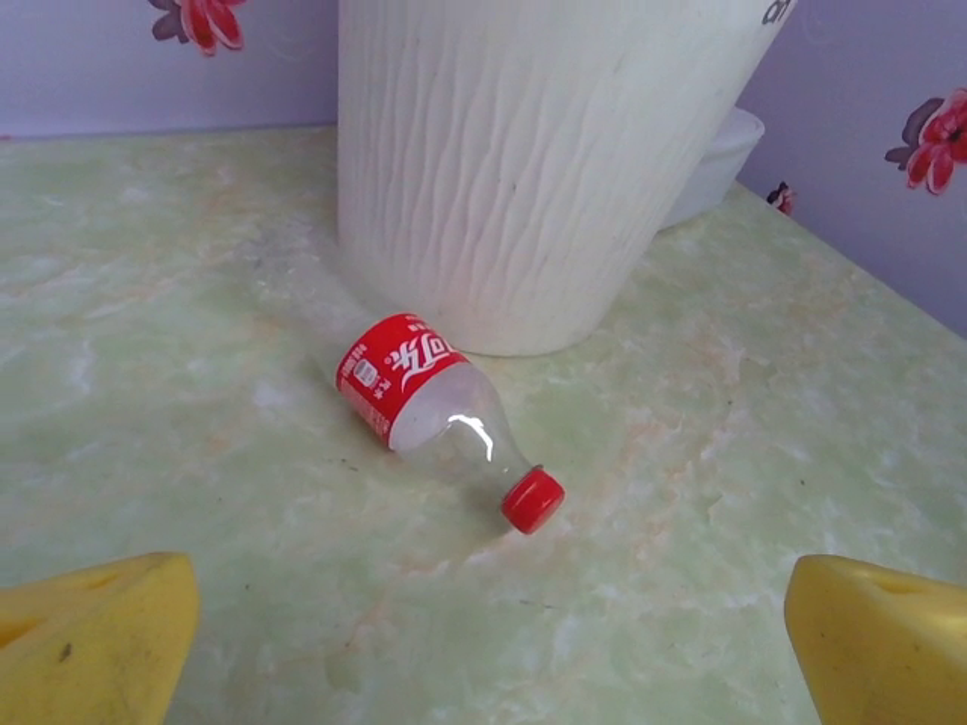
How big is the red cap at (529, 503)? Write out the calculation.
Physical span ≈ 3.0 cm
Edges: (511, 522), (554, 479)
Span in pixels = sqrt((554 - 511)^2 + (522 - 479)^2) = 61 px
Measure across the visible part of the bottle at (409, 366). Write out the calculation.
Physical span ≈ 5.7 cm
Edges: (364, 418), (437, 335)
Span in pixels = sqrt((437 - 364)^2 + (418 - 335)^2) = 111 px
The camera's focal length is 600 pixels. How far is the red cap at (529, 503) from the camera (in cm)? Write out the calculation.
Distance = focal length * physical span / span in pixels = 600 * 3.0 / 61 = 29.5 cm
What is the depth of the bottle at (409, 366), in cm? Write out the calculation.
Distance = focal length * physical span / span in pixels = 600 * 5.7 / 111 = 30.8 cm
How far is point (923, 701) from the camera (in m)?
0.066
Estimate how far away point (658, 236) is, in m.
0.582
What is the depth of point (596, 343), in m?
0.441
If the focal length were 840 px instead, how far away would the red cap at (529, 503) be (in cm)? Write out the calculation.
Distance = focal length * physical span / span in pixels = 840 * 3.0 / 61 = 41.3 cm
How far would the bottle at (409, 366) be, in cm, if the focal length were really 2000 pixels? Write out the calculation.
Distance = focal length * physical span / span in pixels = 2000 * 5.7 / 111 = 102.7 cm
